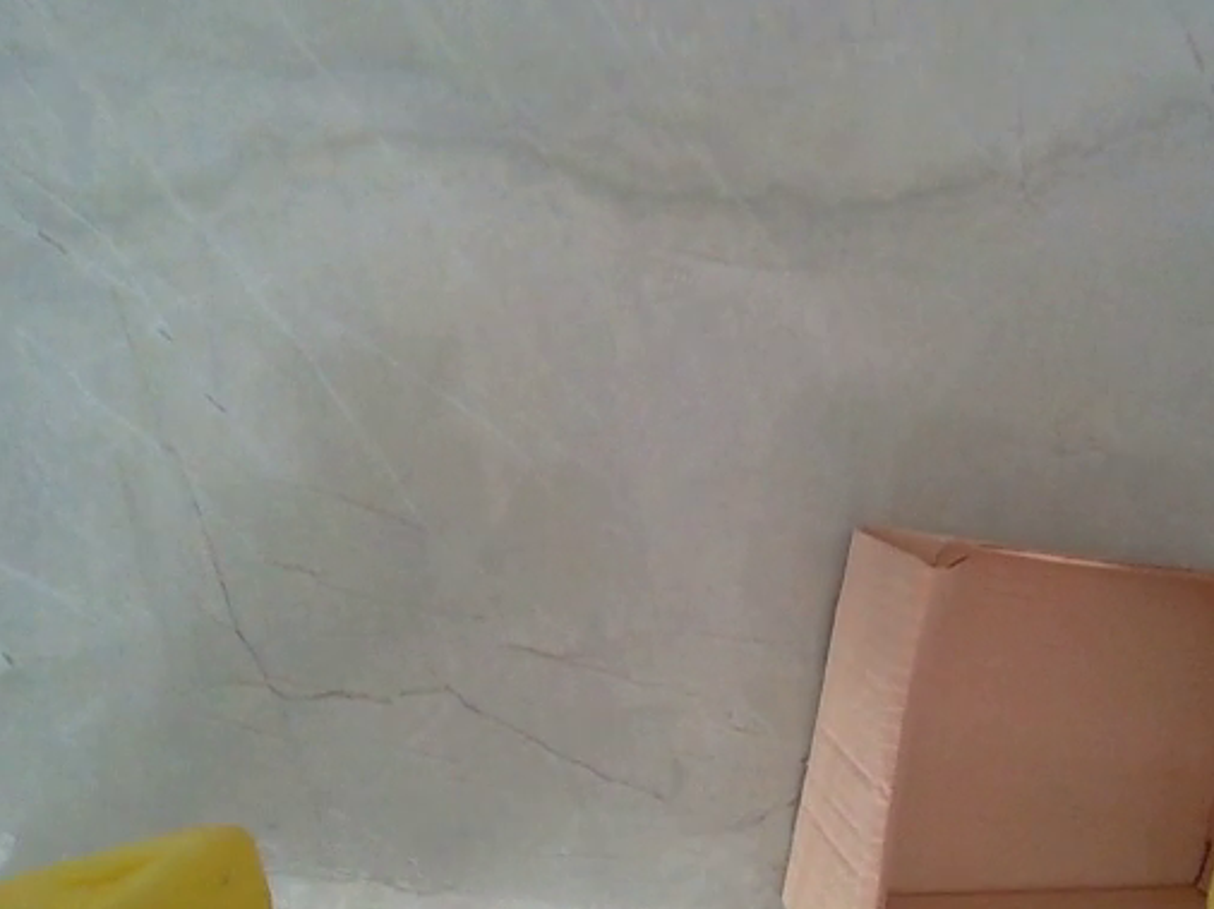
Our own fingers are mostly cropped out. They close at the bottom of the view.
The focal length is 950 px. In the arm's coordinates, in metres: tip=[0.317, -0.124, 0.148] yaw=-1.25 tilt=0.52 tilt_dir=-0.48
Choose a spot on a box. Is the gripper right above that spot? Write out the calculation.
Box: at (1044, 737)
Going straight down, the gripper lands at: (514, 621)
Gap right in the image ≈ 0.148 m
Gap up in the image ≈ -0.046 m
Image right, in the arm's axes = (cos(yaw), sin(yaw)) = (cos(-1.25), sin(-1.25)) = (0.315, -0.949)
Image up, in the arm's axes = (-sin(yaw), cos(yaw)) = (0.949, 0.315)
Move = gap right * image right + gap up * image up = 0.148 * (0.315, -0.949) + (-0.046) * (0.949, 0.315) = (0.003, -0.155) m
Goal = tip + move = (0.317, -0.124) + (0.003, -0.155) = (0.320, -0.279) m
Distance to move = sqrt(0.003^2 + (-0.155)^2) = 0.155 m
Lined up (within 0.02 m)? 0.155 >= 0.02, so no
